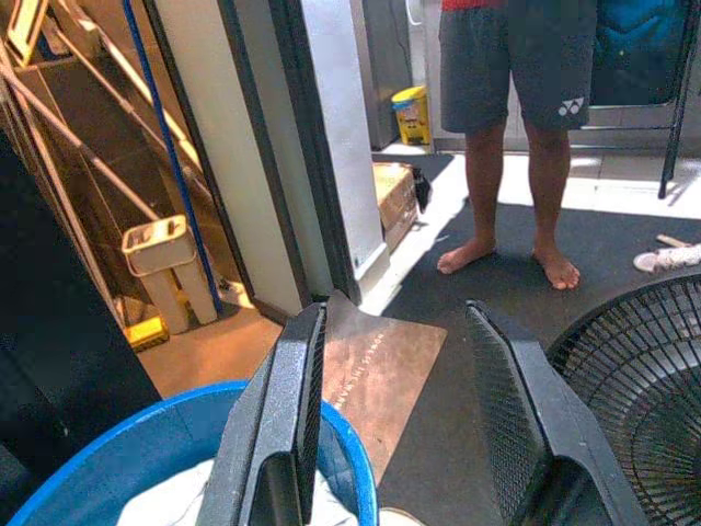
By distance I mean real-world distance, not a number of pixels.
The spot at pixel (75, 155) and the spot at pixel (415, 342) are 108.5 centimetres apart.
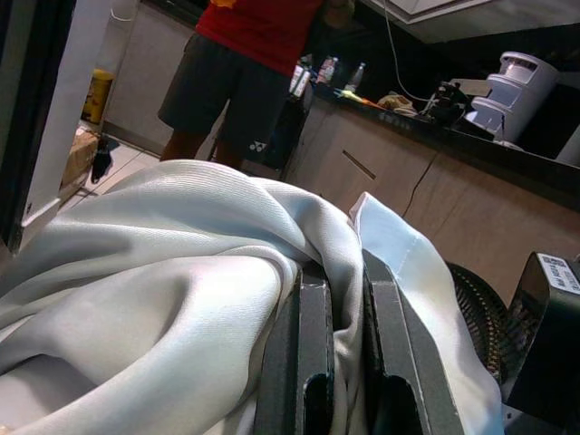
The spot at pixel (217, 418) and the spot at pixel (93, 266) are 5.6 centimetres apart.
